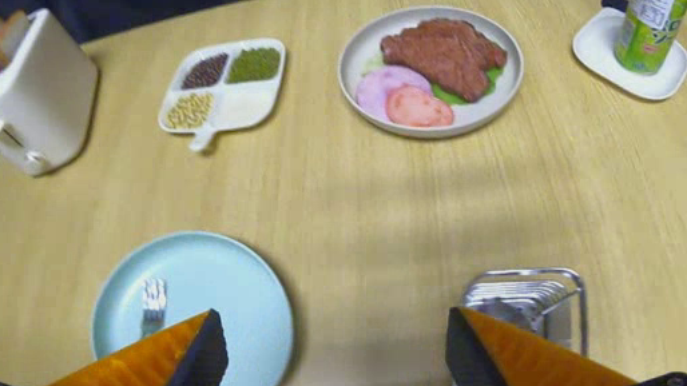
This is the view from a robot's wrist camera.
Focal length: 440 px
What depth would a depth sensor at the camera report for the surface at (333,123)? Use cm. Format: JSON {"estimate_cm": 45.8}
Point to the metal fork, then give the depth in cm. Format: JSON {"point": [153, 306], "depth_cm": 36.7}
What's the depth to the round pale-blue plate? Use cm. Format: JSON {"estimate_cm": 37.0}
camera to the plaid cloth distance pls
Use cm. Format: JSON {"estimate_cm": null}
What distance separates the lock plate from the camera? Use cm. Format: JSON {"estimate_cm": null}
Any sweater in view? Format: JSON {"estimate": false}
Give me the direct distance from the surface at (95,274) to the surface at (72,317). Use cm. Format: JSON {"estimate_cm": 6.2}
